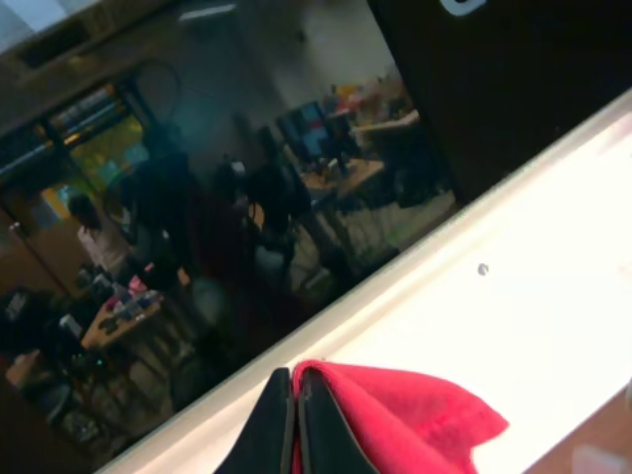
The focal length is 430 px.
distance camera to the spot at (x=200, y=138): 0.502 m
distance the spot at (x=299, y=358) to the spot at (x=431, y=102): 0.367 m
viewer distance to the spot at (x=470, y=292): 0.570 m
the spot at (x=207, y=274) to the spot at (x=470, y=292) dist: 0.344 m
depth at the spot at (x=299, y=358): 0.521 m
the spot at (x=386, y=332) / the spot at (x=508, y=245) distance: 0.203 m
